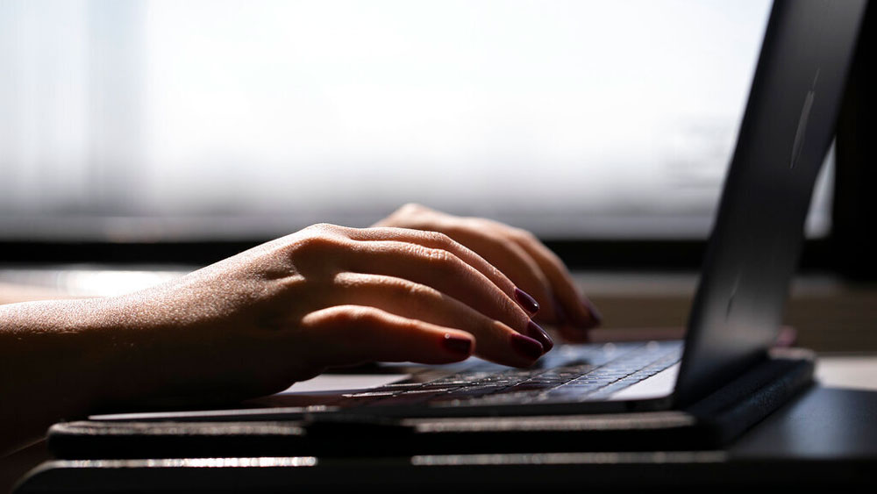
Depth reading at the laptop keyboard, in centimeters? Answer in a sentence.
The laptop keyboard lies at roughly 52.0 cm from the camera.
